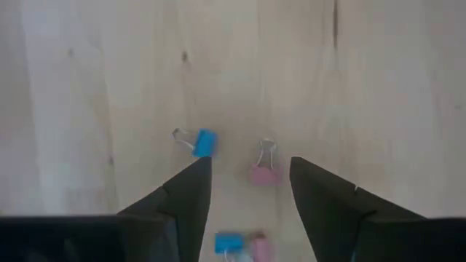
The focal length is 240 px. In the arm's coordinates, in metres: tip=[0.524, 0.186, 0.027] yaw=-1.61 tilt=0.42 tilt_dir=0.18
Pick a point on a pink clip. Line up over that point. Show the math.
Pink clip: at (263, 173)
Where the gripper would land: (255, 166)
Offset right in the image ≈ 0.004 m
Offset up in the image ≈ -0.004 m
Image right, in the arm's axes = (cos(yaw), sin(yaw)) = (cos(-1.61), sin(-1.61)) = (-0.039, -0.999)
Image up, in the arm's axes = (-sin(yaw), cos(yaw)) = (0.999, -0.039)
Move = offset right × image right + offset up × image up = 0.004 × (-0.039, -0.999) + (-0.004) × (0.999, -0.039) = (-0.004, -0.004) m
Target = tip + move = (0.524, 0.186) + (-0.004, -0.004) = (0.520, 0.182) m
Length of the move = √((-0.004)² + (-0.004)²) = 0.006 m
Lined up already (within 0.02 m)? 0.006 < 0.02, so yes
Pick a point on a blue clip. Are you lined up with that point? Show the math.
Blue clip: at (204, 142)
Where the gripper would land: (255, 166)
Offset right in the image ≈ -0.029 m
Offset up in the image ≈ 0.014 m
Image right, in the arm's axes = (cos(yaw), sin(yaw)) = (cos(-1.61), sin(-1.61)) = (-0.039, -0.999)
Image up, in the arm's axes = (-sin(yaw), cos(yaw)) = (0.999, -0.039)
Move = offset right × image right + offset up × image up = -0.029 × (-0.039, -0.999) + 0.014 × (0.999, -0.039) = (0.015, 0.028) m
Target = tip + move = (0.524, 0.186) + (0.015, 0.028) = (0.539, 0.214) m
Length of the move = √(0.015² + 0.028²) = 0.032 m
Lined up (within 0.02 m)? 0.032 ≥ 0.02, so no
